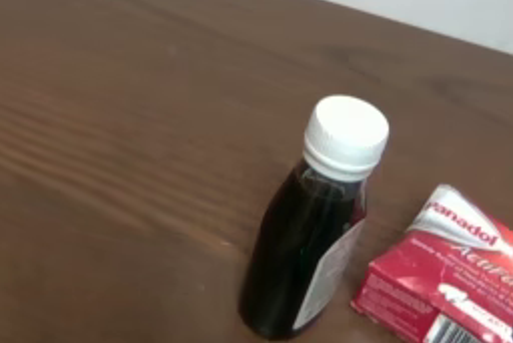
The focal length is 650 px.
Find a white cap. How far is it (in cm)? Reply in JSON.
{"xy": [345, 135], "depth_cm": 24.1}
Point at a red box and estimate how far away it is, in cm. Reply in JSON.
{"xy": [443, 285], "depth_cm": 28.8}
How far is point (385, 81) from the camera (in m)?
0.507
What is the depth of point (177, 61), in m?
0.481
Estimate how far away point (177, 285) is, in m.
0.309
